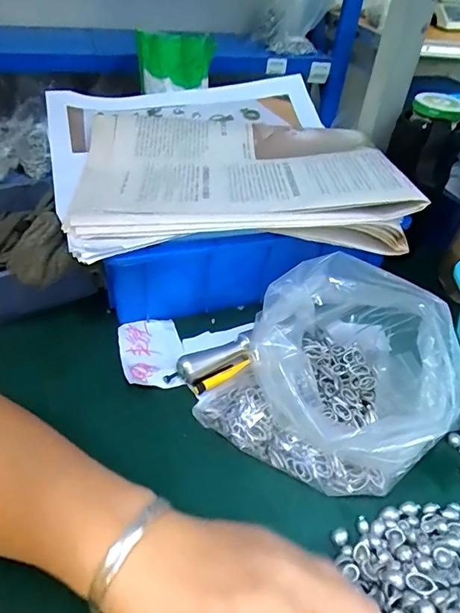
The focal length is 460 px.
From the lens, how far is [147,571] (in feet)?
0.66

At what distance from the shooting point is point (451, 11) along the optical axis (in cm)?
169.9

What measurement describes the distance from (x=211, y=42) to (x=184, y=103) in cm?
126.2

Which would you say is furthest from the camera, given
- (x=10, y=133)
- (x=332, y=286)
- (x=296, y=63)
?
(x=10, y=133)

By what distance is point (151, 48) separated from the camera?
1.39 meters

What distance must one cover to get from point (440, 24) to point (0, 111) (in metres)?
1.93

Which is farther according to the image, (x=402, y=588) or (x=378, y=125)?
(x=378, y=125)

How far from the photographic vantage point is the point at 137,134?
460 mm

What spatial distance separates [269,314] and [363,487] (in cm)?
13.9

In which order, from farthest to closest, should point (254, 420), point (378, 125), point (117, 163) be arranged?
point (378, 125)
point (117, 163)
point (254, 420)

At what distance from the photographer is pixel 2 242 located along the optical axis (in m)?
0.40

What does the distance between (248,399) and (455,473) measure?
0.16m

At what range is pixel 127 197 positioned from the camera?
1.264 ft

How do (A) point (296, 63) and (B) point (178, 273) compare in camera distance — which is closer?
(B) point (178, 273)

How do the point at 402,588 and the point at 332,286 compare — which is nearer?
the point at 402,588

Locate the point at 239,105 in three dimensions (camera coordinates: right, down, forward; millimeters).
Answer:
(11, -229, 529)

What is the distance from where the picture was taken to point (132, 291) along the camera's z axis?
389mm

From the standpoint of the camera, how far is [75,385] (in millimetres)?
403

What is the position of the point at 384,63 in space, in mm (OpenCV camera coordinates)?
(153, -240, 458)

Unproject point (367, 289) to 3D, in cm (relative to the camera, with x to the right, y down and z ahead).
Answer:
(10.7, -1.3, 35.9)

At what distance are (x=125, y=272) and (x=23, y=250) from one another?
9.2 centimetres

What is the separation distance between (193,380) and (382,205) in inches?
7.97

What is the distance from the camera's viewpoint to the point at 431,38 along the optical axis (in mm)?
1758
